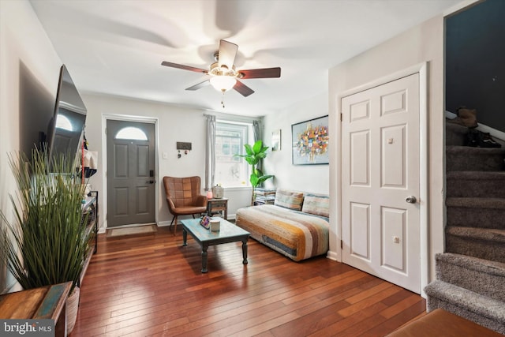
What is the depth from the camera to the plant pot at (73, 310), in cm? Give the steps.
Opposite edges: (75, 286), (69, 334)
Physical size across the view ~ 34.1 cm
Apparent size = sqrt((75 - 69)**2 + (334 - 286)**2) = 48 px
Focal length ~ 230 px
Distance from the camera = focal length * physical size / apparent size = 230 * 34.1 / 48 = 163.4 cm
